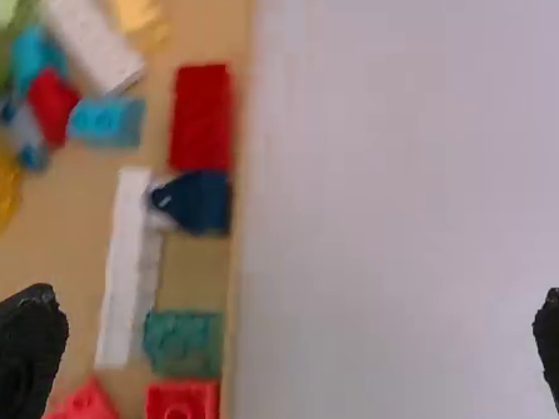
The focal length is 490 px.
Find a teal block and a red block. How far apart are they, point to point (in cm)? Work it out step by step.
Teal block: pixel (183, 342), depth ≈ 23.7 cm
Red block: pixel (183, 407), depth ≈ 22.4 cm
Offset in the image plane ≈ 2.5 cm
Depth offset = 23.7 − 22.4 = 1.3 cm
Total distance = √(offset in the image plane² + depth offset²) = √(2.5² + 1.3²) = 2.8 cm
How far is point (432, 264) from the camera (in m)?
0.261
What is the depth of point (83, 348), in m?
0.266
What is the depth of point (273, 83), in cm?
30.5
